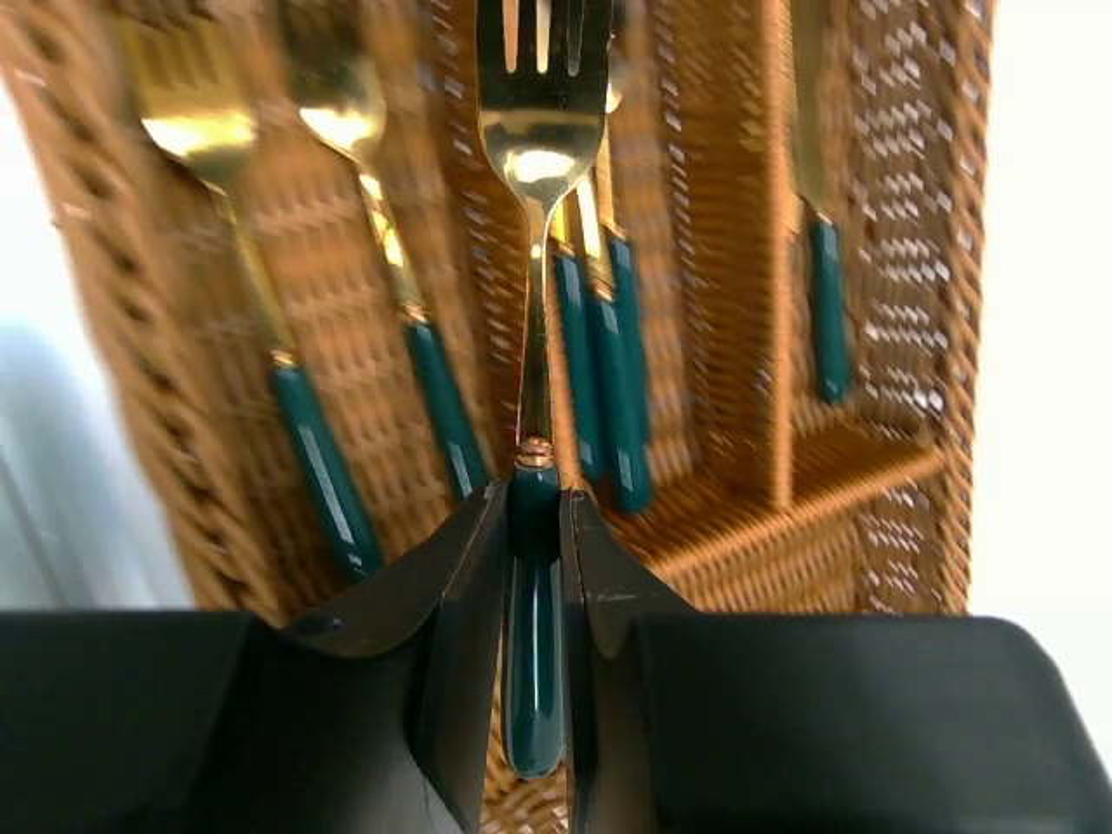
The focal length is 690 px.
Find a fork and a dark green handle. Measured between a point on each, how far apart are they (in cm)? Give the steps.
Fork: at (542, 120), depth ≈ 14.4 cm
Dark green handle: at (330, 482), depth ≈ 21.0 cm
Offset across the image ≈ 10.6 cm
Depth offset = 21.0 - 14.4 = 6.6 cm
Distance = sqrt(offset across the image^2 + depth offset^2) = sqrt(10.6^2 + 6.6^2) = 12.5 cm
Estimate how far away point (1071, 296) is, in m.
0.394
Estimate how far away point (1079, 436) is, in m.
0.433
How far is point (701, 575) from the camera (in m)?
0.304
